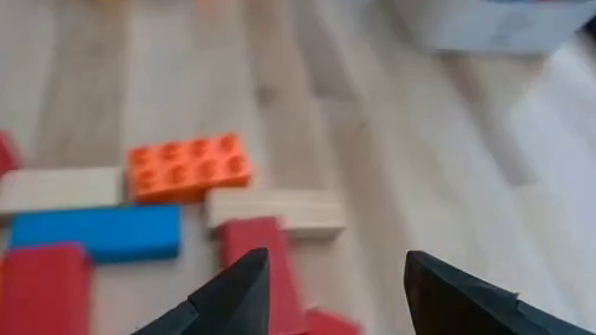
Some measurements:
With pixel x growing to the right, is the orange block at (x=176, y=169)'s x-coordinate smaller or larger than the gripper's in the camera image?
(A) smaller
(B) larger
A

If the image were rotated 180 degrees, which side would the orange block at (x=176, y=169) be on, left or right?
(A) right
(B) left
A

If you cropped rows off the bottom of the photo one at a time, which of the orange block at (x=176, y=169) or the blue block at (x=124, y=233) would disappear first?
(A) the orange block
(B) the blue block
B

